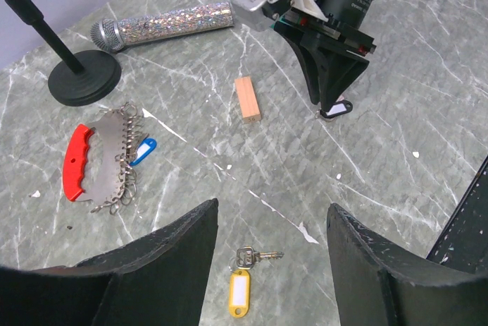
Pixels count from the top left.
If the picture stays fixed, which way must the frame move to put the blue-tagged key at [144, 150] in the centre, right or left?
Left
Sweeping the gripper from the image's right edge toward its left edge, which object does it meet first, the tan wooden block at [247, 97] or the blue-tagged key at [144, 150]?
The tan wooden block
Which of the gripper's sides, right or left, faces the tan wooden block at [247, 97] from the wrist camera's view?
Left
